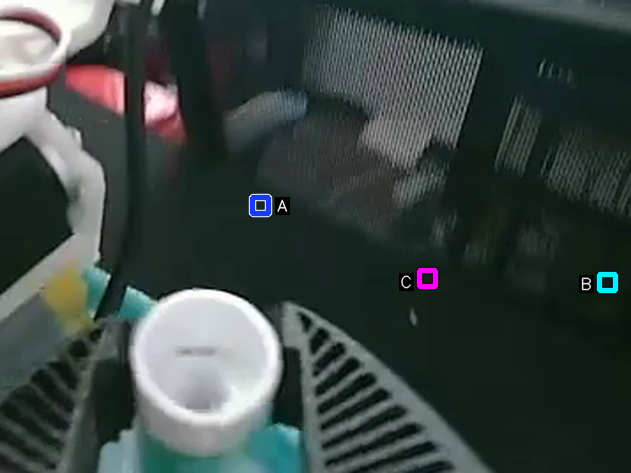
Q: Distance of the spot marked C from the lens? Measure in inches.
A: 20.7
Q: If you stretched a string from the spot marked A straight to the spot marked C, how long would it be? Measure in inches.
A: 5.2
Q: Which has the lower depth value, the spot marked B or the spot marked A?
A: spot marked B
